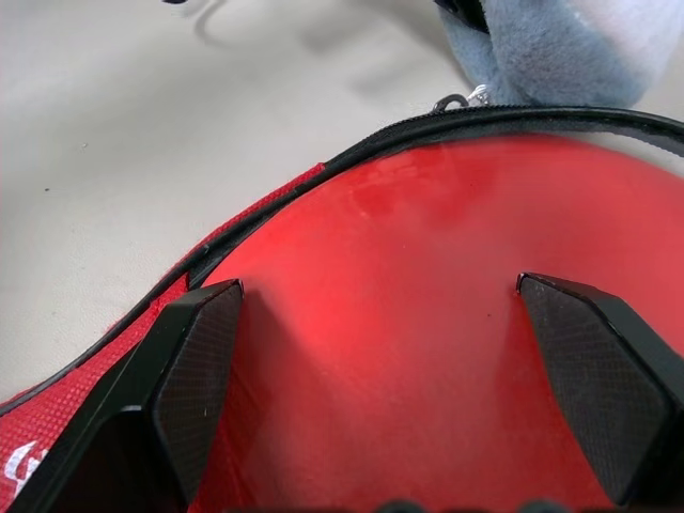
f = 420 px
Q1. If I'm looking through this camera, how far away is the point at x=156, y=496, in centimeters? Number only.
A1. 6.5

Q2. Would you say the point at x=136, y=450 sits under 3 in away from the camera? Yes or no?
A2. Yes.

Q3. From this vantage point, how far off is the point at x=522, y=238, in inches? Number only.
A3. 4.3

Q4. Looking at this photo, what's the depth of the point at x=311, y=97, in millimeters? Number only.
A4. 166

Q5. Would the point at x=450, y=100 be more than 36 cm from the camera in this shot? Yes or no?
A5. No.

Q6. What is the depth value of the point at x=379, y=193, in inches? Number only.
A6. 4.6

